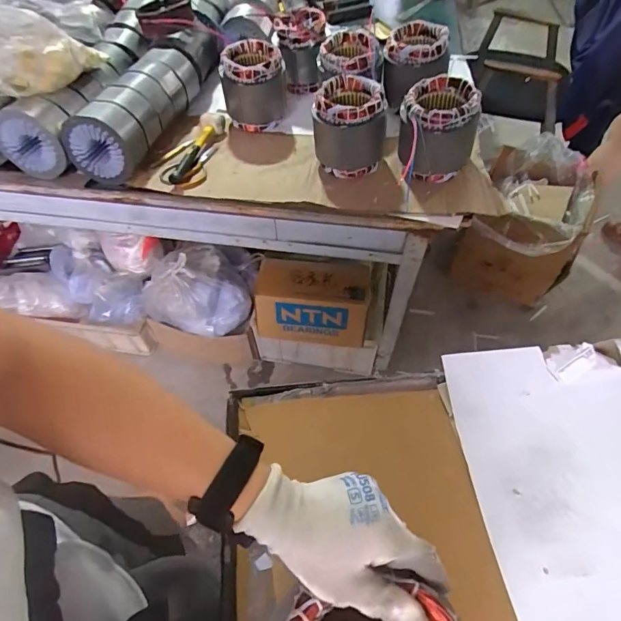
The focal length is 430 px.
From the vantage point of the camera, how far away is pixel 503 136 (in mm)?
2354

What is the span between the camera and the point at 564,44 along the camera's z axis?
2045 mm

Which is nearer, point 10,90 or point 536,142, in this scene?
point 10,90

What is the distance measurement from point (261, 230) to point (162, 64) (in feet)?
1.712

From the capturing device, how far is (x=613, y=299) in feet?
5.238

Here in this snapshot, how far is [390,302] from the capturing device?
3.996ft

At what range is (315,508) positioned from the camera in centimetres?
31.1

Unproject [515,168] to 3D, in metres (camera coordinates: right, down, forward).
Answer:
(0.775, -0.535, 1.621)

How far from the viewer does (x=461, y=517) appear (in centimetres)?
48.5

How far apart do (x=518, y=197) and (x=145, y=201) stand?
53.30 inches

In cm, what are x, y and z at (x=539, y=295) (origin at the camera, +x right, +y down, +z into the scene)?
(86.0, -5.8, 161.1)

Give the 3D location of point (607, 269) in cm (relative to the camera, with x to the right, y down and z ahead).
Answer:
(129.8, -17.8, 187.7)

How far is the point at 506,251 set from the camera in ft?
5.076

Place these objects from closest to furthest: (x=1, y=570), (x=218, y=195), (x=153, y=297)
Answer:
(x=1, y=570), (x=218, y=195), (x=153, y=297)

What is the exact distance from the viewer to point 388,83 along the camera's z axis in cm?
105.2

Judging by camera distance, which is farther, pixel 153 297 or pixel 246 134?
pixel 153 297

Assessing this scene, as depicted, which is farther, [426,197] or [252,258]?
[252,258]

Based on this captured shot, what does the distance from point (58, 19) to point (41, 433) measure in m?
1.190

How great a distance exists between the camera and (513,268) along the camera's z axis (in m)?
1.575

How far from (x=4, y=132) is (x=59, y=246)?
2.563 feet

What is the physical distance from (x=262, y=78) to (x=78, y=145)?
0.445 metres

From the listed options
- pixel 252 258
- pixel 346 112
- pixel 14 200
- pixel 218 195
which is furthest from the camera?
pixel 252 258

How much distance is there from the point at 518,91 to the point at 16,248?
2.093 metres
